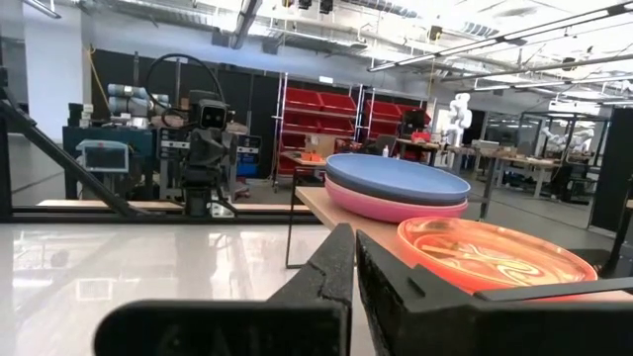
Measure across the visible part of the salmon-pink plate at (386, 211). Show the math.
True span ≈ 15.7 cm
Edge pixels: (329, 195), (458, 217)
Span in the image = sqrt((458 - 329)^2 + (217 - 195)^2) = 131 px
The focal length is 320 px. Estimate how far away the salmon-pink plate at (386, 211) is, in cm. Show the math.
Distance from the camera = focal length * true span / span in the image = 320 * 15.7 / 131 = 38.4 cm
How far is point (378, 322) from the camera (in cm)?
7.6
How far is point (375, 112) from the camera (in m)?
4.75
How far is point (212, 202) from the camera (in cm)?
73.6
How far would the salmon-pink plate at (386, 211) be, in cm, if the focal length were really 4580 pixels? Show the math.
Distance from the camera = focal length * true span / span in the image = 4580 * 15.7 / 131 = 548.9 cm
